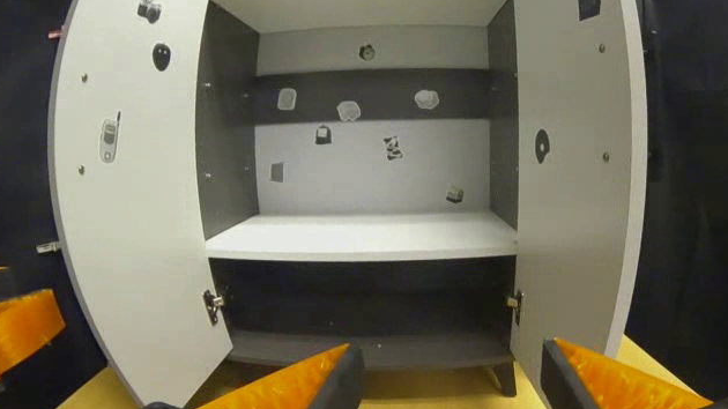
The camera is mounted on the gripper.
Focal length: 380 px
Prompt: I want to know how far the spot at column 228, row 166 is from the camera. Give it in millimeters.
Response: 631

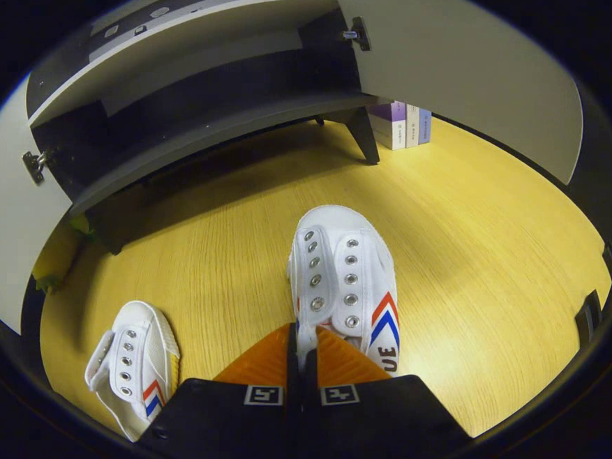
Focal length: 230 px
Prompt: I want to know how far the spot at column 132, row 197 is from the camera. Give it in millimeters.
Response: 429

